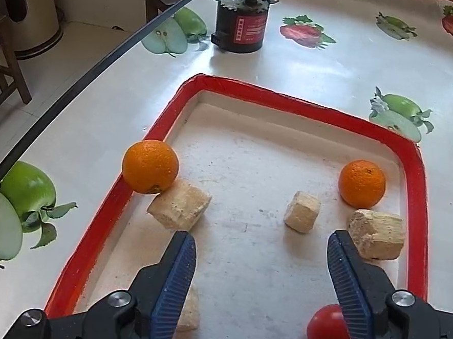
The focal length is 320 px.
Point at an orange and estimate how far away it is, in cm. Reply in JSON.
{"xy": [149, 161], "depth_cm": 17.6}
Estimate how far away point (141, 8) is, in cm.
155.1
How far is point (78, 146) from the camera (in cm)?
21.8
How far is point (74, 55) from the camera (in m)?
1.50
